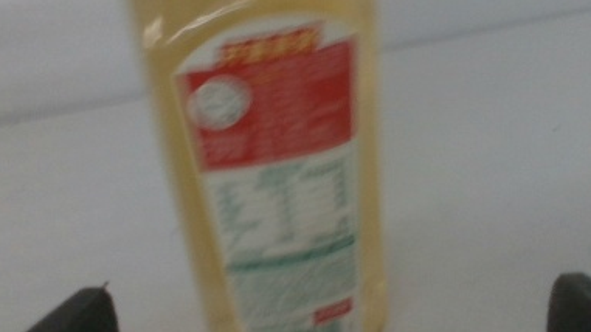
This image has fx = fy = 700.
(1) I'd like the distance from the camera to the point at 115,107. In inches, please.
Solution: 16.2
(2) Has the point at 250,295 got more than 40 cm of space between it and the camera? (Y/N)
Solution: N
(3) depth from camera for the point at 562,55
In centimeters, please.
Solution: 41.3
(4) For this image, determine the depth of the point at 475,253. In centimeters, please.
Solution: 29.3
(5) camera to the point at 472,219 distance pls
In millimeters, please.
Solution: 309
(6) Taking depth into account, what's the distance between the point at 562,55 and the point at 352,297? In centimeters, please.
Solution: 25.7
